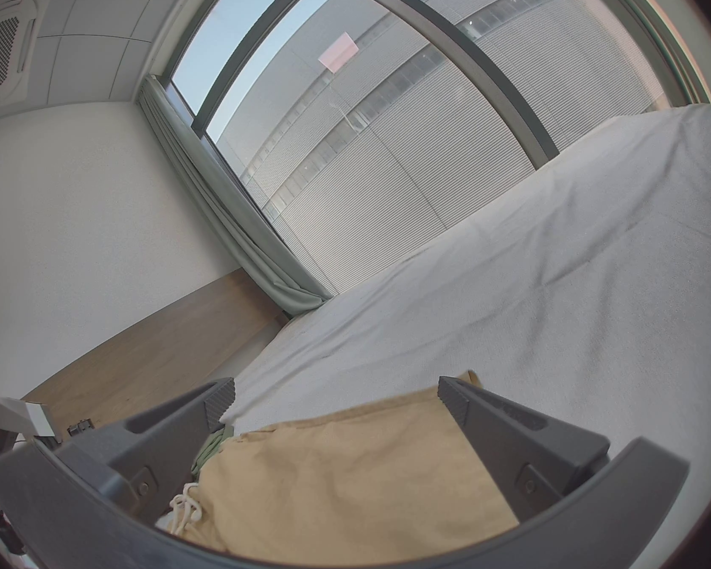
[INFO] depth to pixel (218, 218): 46 inches
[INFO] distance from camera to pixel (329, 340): 25 inches
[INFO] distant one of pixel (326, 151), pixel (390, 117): pixel (326, 151)
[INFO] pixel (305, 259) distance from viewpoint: 51 inches
